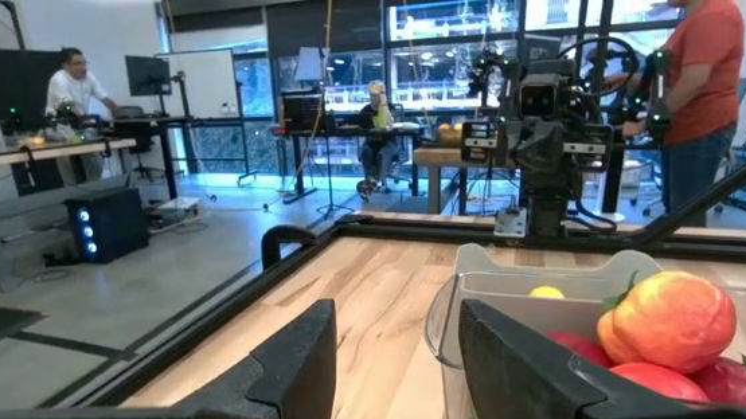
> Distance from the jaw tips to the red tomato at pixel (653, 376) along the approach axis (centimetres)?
12.4 centimetres.
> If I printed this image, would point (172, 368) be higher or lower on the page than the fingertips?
Lower.
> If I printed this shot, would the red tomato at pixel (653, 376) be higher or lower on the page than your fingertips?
Lower.
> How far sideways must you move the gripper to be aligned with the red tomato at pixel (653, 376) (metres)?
Right: 0.170 metres.
